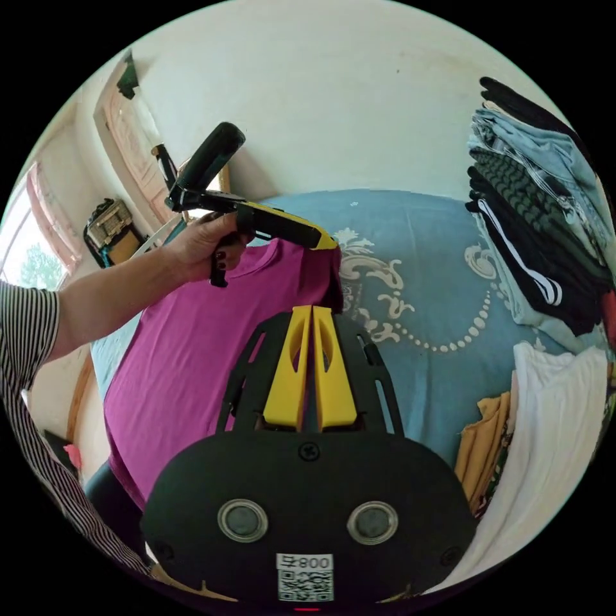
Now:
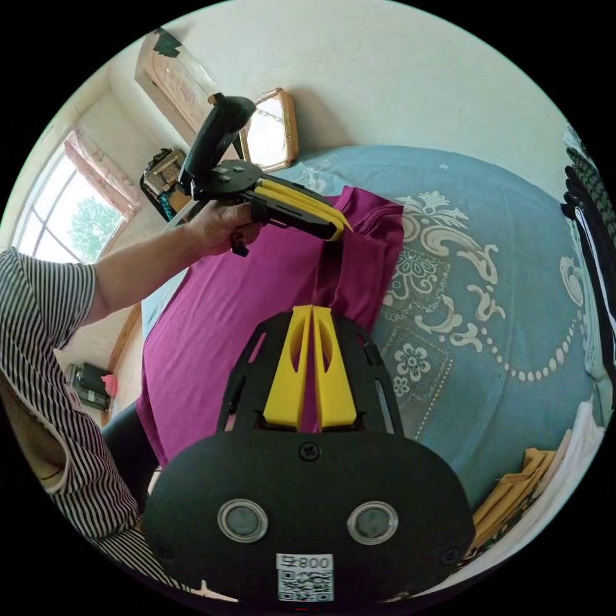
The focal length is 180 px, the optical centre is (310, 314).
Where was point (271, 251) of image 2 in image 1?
[216, 299]
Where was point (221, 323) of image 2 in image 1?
[178, 369]
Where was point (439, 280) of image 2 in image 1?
[354, 298]
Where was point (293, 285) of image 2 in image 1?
[238, 325]
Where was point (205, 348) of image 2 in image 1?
[168, 394]
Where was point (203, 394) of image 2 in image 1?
[173, 437]
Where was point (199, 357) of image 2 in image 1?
[163, 404]
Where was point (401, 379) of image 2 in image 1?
hidden
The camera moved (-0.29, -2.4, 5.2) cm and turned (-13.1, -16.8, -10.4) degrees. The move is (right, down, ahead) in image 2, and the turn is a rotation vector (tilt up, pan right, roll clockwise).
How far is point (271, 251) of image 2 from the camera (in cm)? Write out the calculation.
In image 1: (216, 299)
Lens distortion: too large to triangulate
Estimated depth ≈ 34.4 cm
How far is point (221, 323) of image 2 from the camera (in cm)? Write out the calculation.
In image 1: (178, 369)
Lens distortion: too large to triangulate
Estimated depth ≈ 31.1 cm
